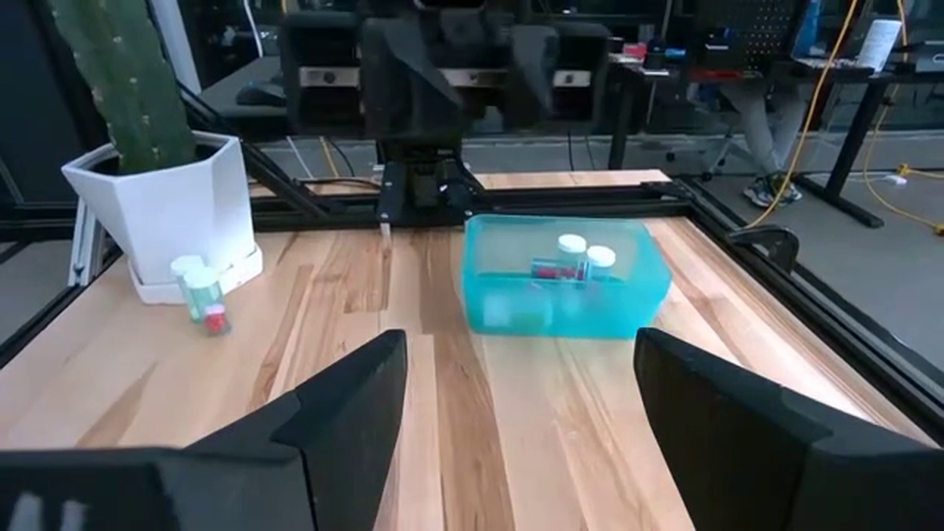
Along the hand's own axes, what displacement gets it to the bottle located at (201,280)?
left by 24.7 cm / down by 9.6 cm / forward by 27.0 cm

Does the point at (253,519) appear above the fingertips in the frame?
no

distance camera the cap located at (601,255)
about 43.8 cm

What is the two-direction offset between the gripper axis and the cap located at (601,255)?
right by 9.8 cm / down by 9.0 cm

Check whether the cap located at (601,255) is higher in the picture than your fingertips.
yes

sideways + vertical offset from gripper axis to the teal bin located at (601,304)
right by 9.2 cm / down by 12.1 cm

